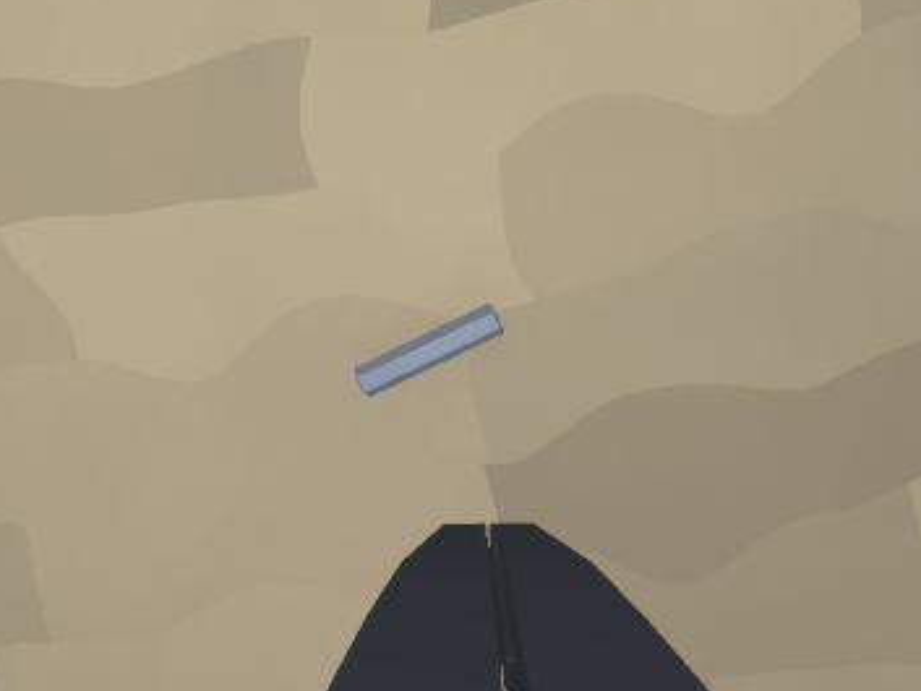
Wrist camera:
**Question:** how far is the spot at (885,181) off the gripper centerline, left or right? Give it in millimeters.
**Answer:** For the spot at (885,181): 87 millimeters right.

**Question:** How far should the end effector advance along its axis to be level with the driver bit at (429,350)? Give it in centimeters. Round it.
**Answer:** Roughly 5 centimeters ahead of the tips.

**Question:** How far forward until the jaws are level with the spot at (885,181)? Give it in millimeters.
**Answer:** The spot at (885,181): 64 millimeters.

